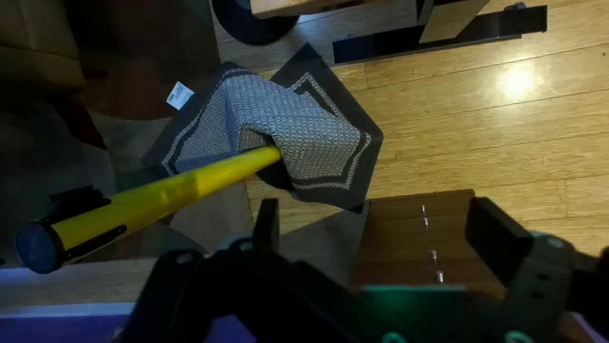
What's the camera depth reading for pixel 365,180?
~131.7 cm
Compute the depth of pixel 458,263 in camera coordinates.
~70.5 cm
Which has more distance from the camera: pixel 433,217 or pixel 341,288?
pixel 433,217
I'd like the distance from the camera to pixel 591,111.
~110.0 cm
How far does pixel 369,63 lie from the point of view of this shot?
~122.0 cm
